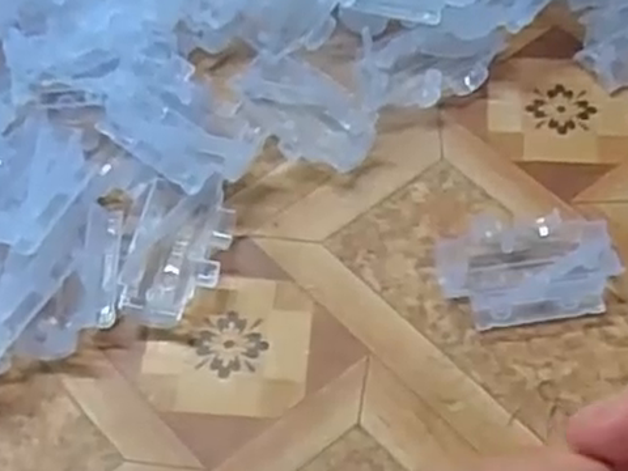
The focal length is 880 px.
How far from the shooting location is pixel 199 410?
33.5cm

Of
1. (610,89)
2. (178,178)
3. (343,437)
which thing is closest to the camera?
(343,437)

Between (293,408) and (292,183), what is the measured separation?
4.09 inches

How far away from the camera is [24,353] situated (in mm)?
343

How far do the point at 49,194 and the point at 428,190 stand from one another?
0.157 meters

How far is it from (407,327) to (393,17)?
0.149 m

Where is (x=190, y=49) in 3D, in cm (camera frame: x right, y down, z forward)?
(-5.8, -8.7, 41.2)

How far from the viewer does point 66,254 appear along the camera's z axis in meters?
0.346

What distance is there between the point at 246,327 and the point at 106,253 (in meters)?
0.065

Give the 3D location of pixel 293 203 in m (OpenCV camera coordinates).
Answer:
(-0.009, -0.014, 0.380)

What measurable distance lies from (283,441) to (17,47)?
0.204 m

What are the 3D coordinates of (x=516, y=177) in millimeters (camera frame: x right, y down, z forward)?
(87, -25, 380)

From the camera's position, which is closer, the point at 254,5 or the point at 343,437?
the point at 343,437

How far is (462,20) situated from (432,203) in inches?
3.45

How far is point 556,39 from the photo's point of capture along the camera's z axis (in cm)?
41.6

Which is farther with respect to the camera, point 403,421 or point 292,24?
point 292,24

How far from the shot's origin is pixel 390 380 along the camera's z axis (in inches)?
13.25

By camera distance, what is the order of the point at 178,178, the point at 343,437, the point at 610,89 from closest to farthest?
the point at 343,437 < the point at 178,178 < the point at 610,89

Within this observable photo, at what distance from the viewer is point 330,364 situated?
34.1 centimetres

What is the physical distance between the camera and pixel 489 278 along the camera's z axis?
35.8 cm

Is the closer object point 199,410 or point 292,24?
point 199,410

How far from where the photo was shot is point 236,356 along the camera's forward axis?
1.128 ft

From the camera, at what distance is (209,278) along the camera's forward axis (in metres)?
0.350
